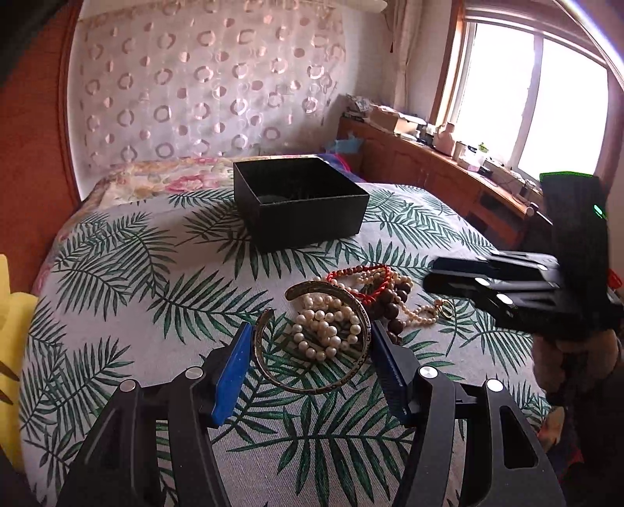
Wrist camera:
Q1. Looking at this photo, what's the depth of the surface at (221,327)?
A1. Maybe 174 millimetres.

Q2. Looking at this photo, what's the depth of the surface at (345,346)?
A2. Maybe 173 millimetres.

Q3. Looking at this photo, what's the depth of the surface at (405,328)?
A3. Maybe 198 millimetres.

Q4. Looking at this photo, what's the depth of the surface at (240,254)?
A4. Maybe 239 millimetres.

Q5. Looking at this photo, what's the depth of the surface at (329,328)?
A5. Maybe 171 millimetres.

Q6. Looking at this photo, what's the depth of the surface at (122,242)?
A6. Maybe 222 millimetres.

